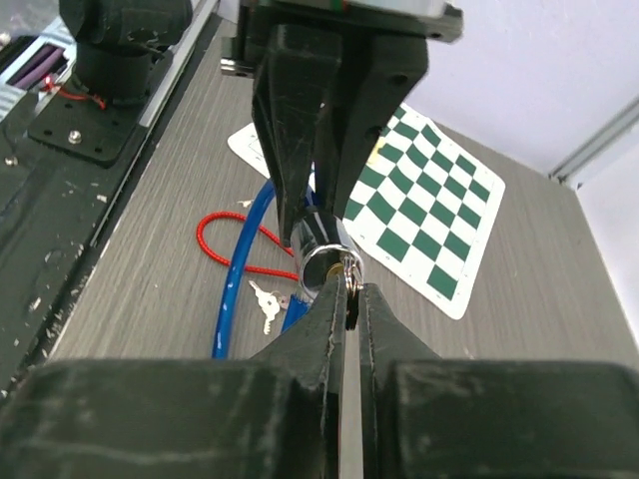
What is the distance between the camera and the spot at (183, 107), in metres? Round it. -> 0.50
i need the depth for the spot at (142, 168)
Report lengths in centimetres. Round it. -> 43
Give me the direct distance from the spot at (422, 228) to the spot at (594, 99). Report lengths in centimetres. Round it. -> 48
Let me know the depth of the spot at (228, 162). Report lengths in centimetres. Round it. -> 48
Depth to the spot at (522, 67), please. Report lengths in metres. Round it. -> 0.71
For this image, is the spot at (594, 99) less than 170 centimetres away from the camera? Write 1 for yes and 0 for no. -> 1
